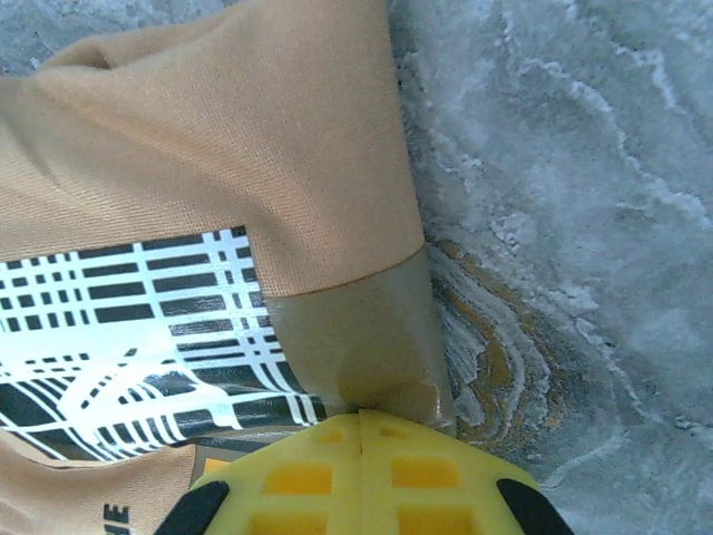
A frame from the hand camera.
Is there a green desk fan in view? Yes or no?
No.
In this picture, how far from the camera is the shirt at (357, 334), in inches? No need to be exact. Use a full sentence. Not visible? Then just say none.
The shirt at (357, 334) lies at roughly 3 inches from the camera.
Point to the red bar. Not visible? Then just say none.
none
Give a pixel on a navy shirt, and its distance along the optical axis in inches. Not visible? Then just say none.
none
